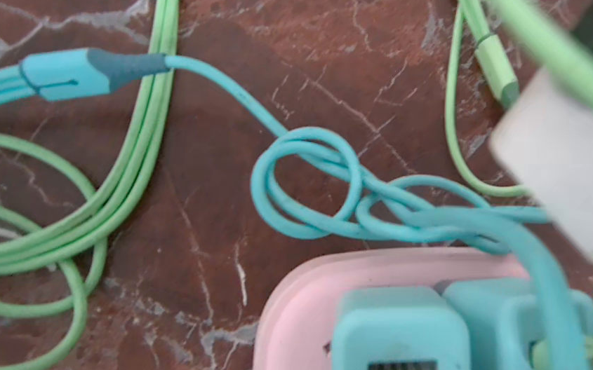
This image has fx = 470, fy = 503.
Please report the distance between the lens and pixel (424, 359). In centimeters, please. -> 8.3
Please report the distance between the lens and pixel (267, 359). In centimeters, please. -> 13.6
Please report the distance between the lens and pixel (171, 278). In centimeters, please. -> 18.2
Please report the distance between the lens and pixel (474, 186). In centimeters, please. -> 17.8
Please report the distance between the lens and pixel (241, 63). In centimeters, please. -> 19.2
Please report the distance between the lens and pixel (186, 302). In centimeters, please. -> 18.0
